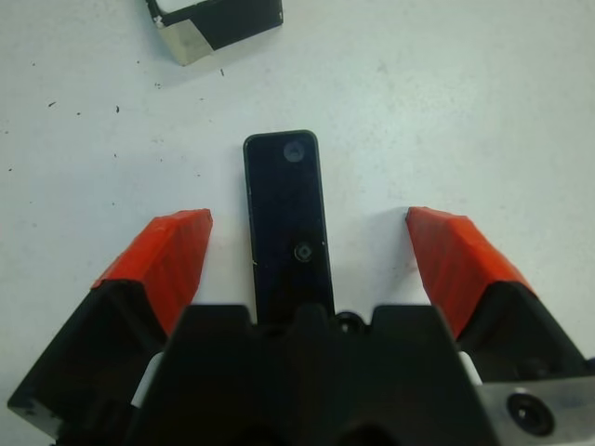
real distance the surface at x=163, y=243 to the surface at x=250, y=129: 2.4 in
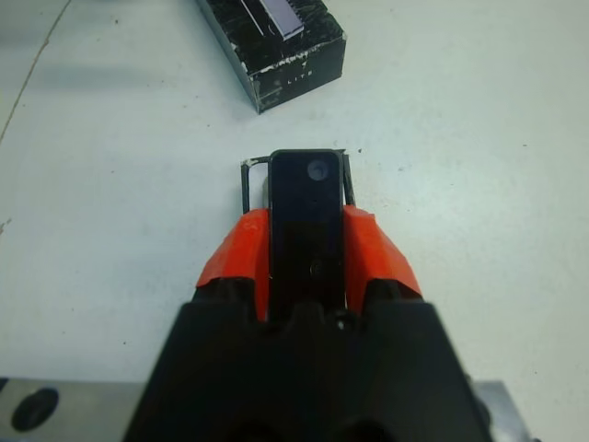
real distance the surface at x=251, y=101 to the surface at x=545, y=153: 6.6 in
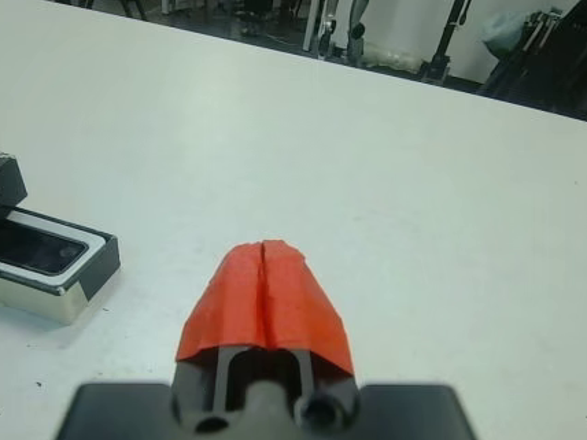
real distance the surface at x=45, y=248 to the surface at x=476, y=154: 15.5 in
